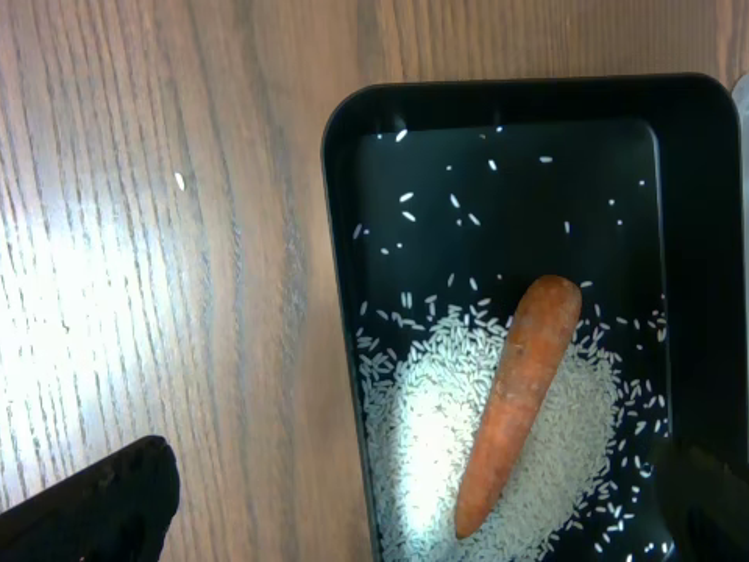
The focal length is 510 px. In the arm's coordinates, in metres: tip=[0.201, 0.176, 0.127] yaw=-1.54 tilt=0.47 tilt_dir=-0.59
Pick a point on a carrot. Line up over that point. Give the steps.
Carrot: at (543, 325)
Spot straight below the gripper: (322, 332)
Gap right in the picture ≈ 0.092 m
Gap up in the picture ≈ 0.005 m
Picture right, in the arm's axes = (cos(yaw), sin(yaw)) = (cos(-1.54), sin(-1.54)) = (0.031, -1.000)
Picture up, in the arm's axes = (-sin(yaw), cos(yaw)) = (1.000, 0.031)
Move = gap right × picture right + gap up × picture up = 0.092 × (0.031, -1.000) + 0.005 × (1.000, 0.031) = (0.008, -0.092) m
Target = tip + move = (0.201, 0.176) + (0.008, -0.092) = (0.209, 0.084) m
Distance to move = √(0.008² + (-0.092)²) = 0.092 m
Lined up before moving (within 0.02 m)? 0.092 ≥ 0.02, so no
